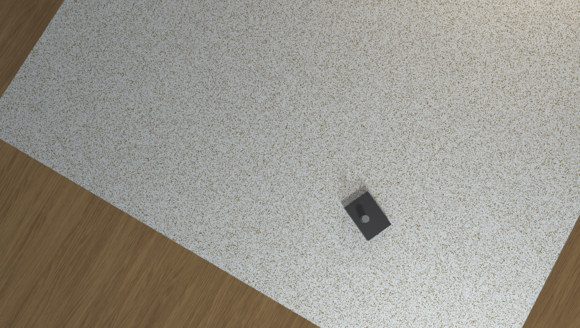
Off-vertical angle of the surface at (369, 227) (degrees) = 90
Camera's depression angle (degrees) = 83
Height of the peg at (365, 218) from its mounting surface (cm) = 3
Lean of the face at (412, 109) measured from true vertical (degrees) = 90
